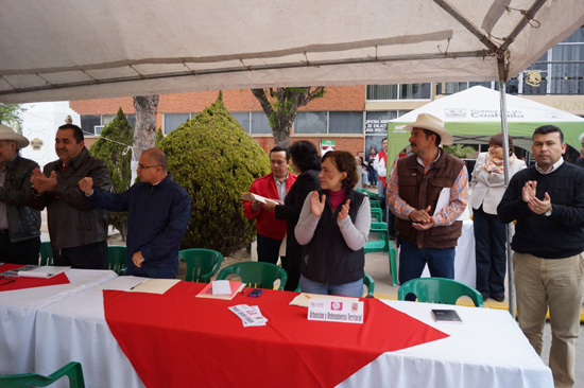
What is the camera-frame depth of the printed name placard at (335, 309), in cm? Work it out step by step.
Edges: (307, 311), (363, 311)
Physical span parallel to the image plane ≈ 31.1 cm
Apparent span = 363 - 307 = 56 px
Focal length ≈ 400 px
Distance from the camera = focal length × physical span / apparent span = 400 × 31.1 / 56 = 222.1 cm
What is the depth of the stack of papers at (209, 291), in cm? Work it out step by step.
Edges: (195, 296), (245, 285)
Physical span parallel to the image plane ≈ 33.1 cm
Apparent span = √((245 - 195)² + (296 - 285)²) = 51 px
Distance from the camera = focal length × physical span / apparent span = 400 × 33.1 / 51 = 259.6 cm
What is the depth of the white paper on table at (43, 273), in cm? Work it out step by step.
Edges: (17, 272), (64, 272)
Physical span parallel to the image plane ≈ 34.0 cm
Apparent span = 64 - 17 = 47 px
Distance from the camera = focal length × physical span / apparent span = 400 × 34.0 / 47 = 289.4 cm
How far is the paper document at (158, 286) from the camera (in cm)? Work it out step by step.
Edges: (130, 290), (180, 280)
Physical span parallel to the image plane ≈ 34.8 cm
Apparent span = √((180 - 130)² + (290 - 280)²) = 51 px
Distance from the camera = focal length × physical span / apparent span = 400 × 34.8 / 51 = 272.9 cm
